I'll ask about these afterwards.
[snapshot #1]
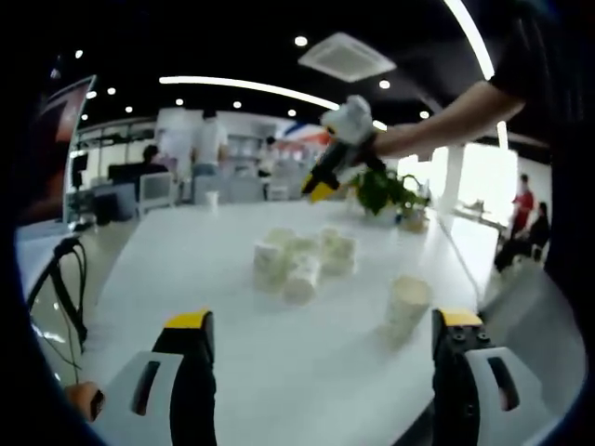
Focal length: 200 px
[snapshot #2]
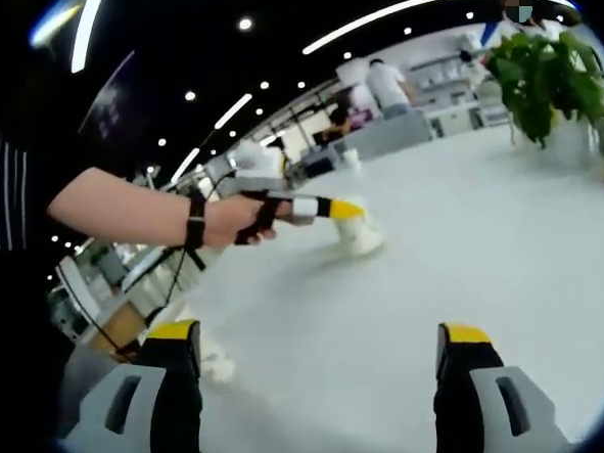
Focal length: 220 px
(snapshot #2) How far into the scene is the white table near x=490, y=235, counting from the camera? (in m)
0.21 metres
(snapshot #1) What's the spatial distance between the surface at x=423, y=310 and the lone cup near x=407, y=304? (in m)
0.03 metres
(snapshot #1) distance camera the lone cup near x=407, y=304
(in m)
0.23 metres
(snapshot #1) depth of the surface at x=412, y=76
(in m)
2.30 metres
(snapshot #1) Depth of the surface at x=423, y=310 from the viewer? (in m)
0.23 metres
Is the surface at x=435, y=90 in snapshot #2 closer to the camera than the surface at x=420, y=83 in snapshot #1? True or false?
false
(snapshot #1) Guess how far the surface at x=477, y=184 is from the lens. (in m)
3.56 metres
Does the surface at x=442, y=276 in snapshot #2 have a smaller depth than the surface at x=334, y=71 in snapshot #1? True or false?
true
